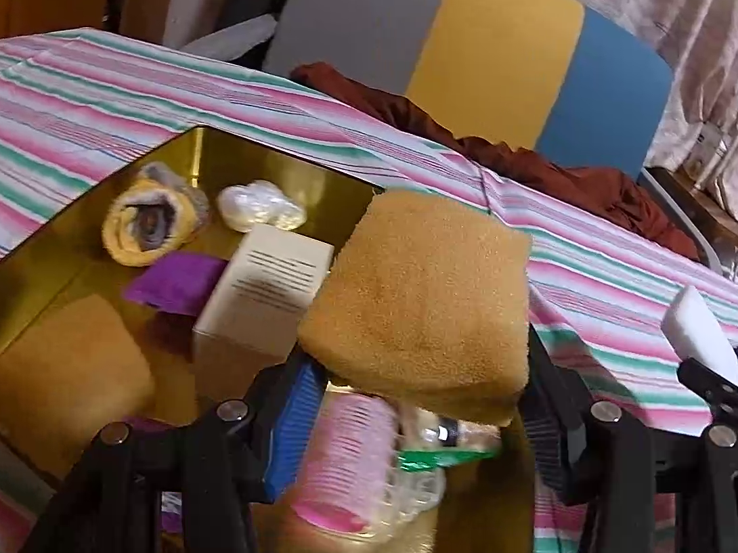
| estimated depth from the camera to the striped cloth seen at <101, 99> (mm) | 362 |
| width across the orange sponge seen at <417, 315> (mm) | 56 |
